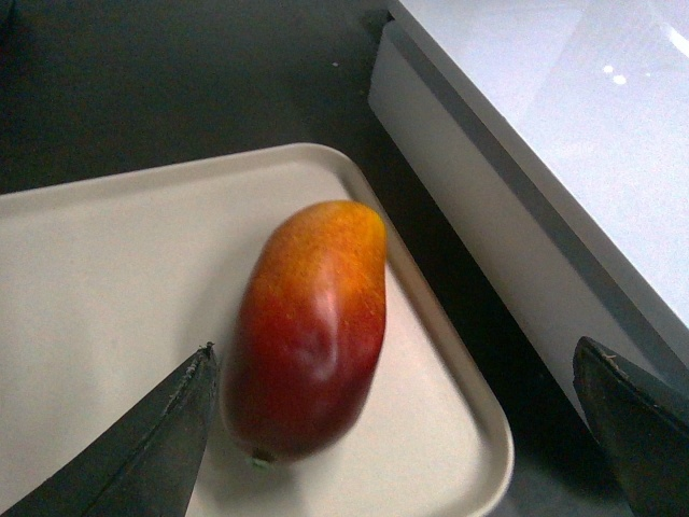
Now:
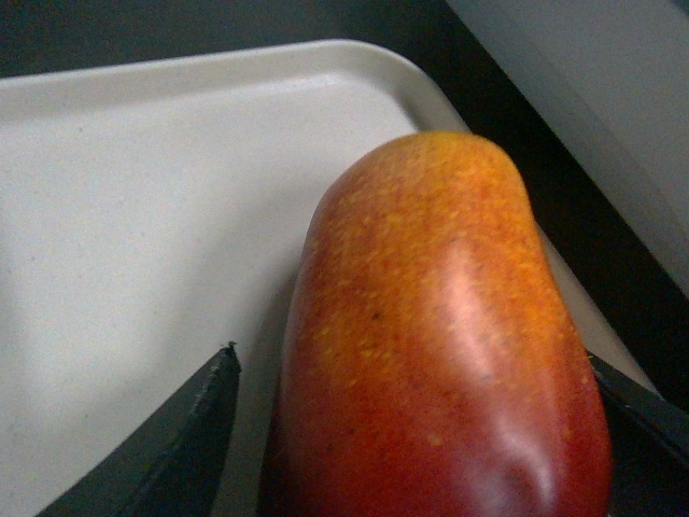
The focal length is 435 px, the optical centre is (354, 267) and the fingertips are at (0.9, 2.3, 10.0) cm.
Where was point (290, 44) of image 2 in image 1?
[273, 147]
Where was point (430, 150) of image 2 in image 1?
[323, 209]
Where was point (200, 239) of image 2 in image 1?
[213, 258]
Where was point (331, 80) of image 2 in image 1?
[298, 166]
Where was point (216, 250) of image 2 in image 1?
[224, 262]
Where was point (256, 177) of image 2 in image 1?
[247, 223]
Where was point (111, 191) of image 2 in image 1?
[160, 235]
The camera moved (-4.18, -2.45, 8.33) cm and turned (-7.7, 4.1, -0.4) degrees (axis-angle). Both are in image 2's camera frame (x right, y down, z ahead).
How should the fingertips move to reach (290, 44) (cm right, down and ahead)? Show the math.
Same point in image 1: (273, 147)
Lens distortion: small
Without the rotation = (273, 147) rotated by (7.7, -4.1, 0.4) degrees = (237, 78)
Parallax in x = 237 - 290 = -53 px
Pixels from centre = 237 - 354 = -117 px
Depth = (focal length × move right - pixels from centre × move ahead) / parallax = (435 × (-4.18) - (-117) × 8.33) / (-53) = (-1818.3 - (-974.61)) / (-53) = -843.69 / (-53) = 15.9 cm
Right of the camera = (x - centre x) × depth / focal length = (290 - 354) × 15.9 / 435 = -2.3 cm
Down from the camera = (y - centre y) × depth / focal length = (44 - 267) × 15.9 / 435 = -8.2 cm
Offset = (right, down, depth) - fingertips = (-2.3, -8.2, 15.9) - (0.9, 2.3, 10.0) = (-3.2, -10.5, 5.9) cm
Would the fingertips close on that exact spot? no
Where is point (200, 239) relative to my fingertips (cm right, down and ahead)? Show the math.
Same point in image 1: (213, 258)
Lens distortion: small
Without the rotation = (213, 258) rotated by (7.7, -4.1, 0.4) degrees = (176, 197)
Parallax in y = 197 - 239 = -42 px
Pixels from centre = 197 - 267 = -70 px
Depth = (focal length × move down - pixels from centre × move ahead) / parallax = (435 × (-2.45) - (-70) × 8.33) / (-42) = (-1065.75 - (-583.1)) / (-42) = -482.65 / (-42) = 11.5 cm
Right of the camera = (x - centre x) × depth / focal length = (200 - 354) × 11.5 / 435 = -4.1 cm
Down from the camera = (y - centre y) × depth / focal length = (239 - 267) × 11.5 / 435 = -0.7 cm
Offset = (right, down, depth) - fingertips = (-4.1, -0.7, 11.5) - (0.9, 2.3, 10.0) = (-5.0, -3.0, 1.5) cm
Would the fingertips close on that exact spot? no
